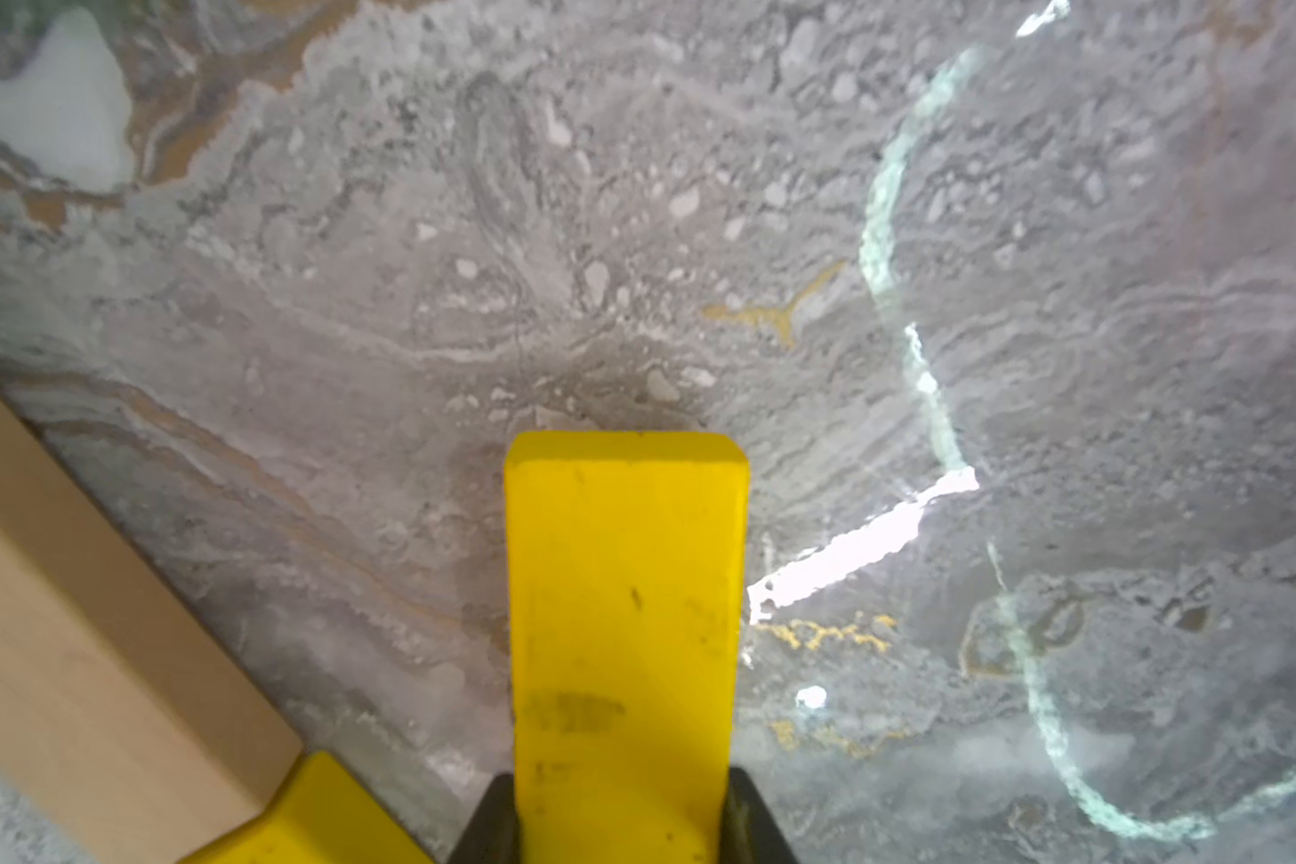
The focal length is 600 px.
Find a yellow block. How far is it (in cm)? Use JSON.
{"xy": [623, 506], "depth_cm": 7.2}
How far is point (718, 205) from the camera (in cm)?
8.2
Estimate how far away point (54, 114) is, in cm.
7.7
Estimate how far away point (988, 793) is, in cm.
11.3
